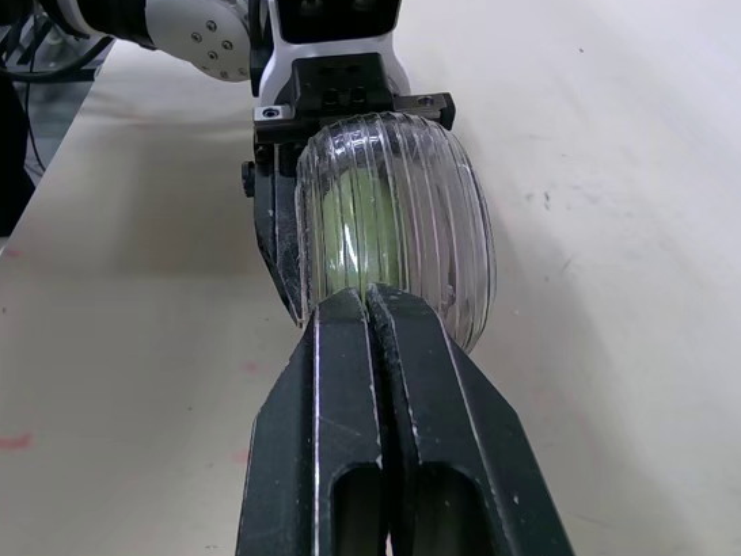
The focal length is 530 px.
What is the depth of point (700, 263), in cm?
25.0
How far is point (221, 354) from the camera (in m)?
0.206
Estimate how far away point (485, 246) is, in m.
0.122
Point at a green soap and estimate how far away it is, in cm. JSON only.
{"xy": [361, 248], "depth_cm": 12.0}
